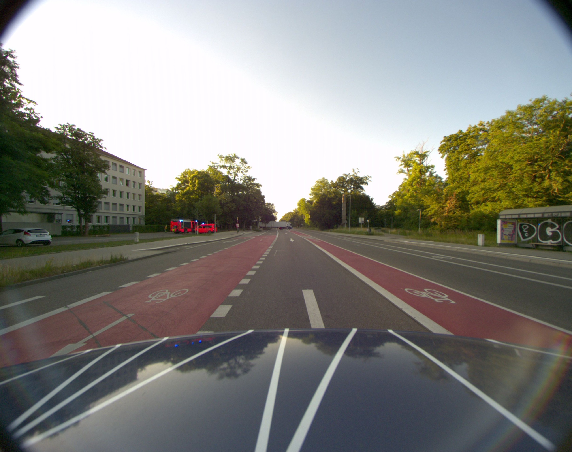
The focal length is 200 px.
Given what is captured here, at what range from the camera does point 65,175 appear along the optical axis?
2415 centimetres

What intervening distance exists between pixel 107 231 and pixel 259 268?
43.5 meters

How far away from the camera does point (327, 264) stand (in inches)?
335

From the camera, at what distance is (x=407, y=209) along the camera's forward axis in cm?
5275

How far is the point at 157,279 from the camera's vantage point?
265 inches

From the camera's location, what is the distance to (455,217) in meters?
29.2

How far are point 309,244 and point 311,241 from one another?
3.69m

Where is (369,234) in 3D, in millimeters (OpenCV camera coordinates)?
(14877, 1136, 36077)

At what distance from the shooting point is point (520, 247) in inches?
610

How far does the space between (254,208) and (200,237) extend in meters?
35.2

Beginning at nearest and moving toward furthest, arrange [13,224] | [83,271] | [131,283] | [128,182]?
[131,283] < [83,271] < [13,224] < [128,182]

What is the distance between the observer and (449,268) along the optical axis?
827 cm

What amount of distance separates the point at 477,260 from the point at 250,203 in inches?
1958

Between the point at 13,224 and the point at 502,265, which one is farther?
the point at 13,224

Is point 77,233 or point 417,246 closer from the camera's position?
point 417,246

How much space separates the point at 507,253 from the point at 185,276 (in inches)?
720

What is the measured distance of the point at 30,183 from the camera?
614 inches

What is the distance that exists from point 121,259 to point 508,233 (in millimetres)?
25901

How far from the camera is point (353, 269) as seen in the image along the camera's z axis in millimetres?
7716

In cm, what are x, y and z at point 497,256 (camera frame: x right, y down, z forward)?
(1178, 157, 1125)

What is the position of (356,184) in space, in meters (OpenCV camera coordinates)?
(22.32, -13.96, 64.85)

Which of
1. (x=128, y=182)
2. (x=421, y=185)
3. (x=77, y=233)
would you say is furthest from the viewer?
(x=128, y=182)

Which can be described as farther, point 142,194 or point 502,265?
point 142,194
